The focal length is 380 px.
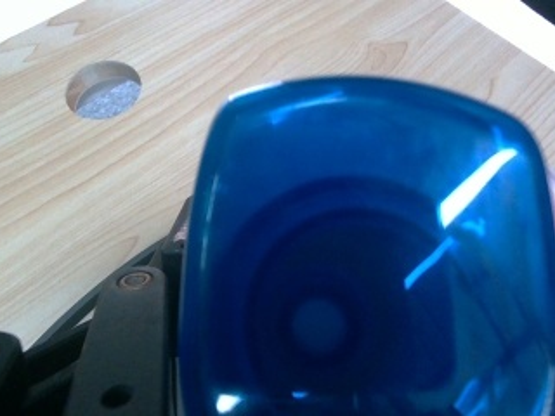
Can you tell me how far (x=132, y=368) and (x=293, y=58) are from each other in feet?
0.822

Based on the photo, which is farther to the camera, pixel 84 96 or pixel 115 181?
pixel 84 96

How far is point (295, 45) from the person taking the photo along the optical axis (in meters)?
0.270

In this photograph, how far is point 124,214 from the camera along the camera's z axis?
0.210 metres

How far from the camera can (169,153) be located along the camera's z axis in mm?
228

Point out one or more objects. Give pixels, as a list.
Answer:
- blue translucent cup (370, 252)

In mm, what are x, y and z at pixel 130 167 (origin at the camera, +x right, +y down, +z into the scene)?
(-89, -25, 223)

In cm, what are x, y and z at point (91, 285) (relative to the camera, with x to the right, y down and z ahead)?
(-9.8, 4.1, 19.3)

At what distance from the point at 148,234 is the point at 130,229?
1.1 cm

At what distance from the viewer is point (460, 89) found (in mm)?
261

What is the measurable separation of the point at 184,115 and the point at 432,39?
18.8 cm

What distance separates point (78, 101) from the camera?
244 millimetres

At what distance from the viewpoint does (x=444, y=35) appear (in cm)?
28.1

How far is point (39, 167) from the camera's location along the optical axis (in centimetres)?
21.9

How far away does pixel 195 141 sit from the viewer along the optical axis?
0.763 ft

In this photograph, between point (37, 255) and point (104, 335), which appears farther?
point (37, 255)

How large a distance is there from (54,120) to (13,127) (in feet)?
0.086

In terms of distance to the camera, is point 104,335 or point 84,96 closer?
point 104,335
